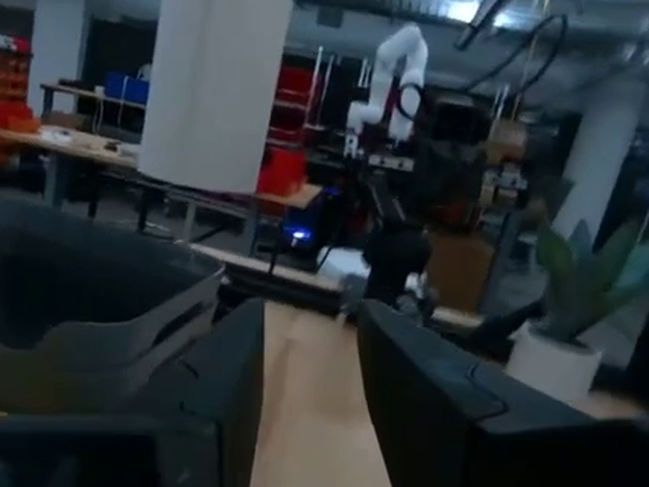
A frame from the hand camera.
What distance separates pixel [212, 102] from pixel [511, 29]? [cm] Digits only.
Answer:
419.0
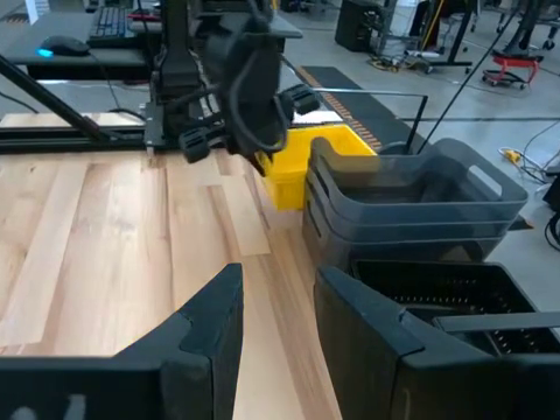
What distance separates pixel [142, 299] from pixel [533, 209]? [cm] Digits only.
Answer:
252.6
